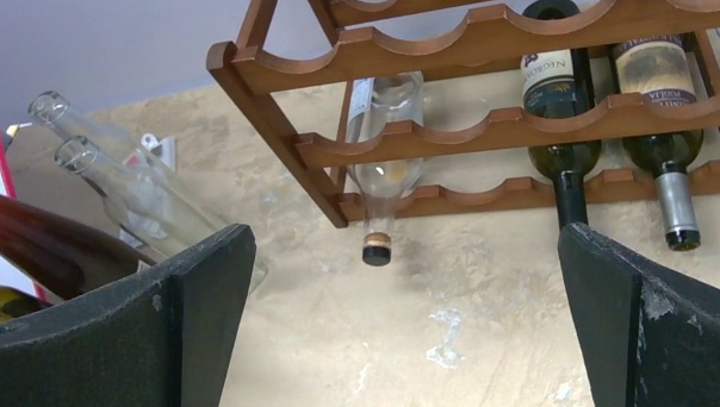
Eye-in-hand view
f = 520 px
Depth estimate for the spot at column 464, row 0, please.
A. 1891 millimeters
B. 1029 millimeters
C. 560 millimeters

C

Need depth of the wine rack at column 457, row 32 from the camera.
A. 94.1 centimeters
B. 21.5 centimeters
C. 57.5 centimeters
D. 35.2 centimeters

D

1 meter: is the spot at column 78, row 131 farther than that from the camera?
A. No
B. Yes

A

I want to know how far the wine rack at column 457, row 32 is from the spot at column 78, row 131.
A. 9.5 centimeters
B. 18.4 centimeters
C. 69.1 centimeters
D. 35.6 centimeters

D

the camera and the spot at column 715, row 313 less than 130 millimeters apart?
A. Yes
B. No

A

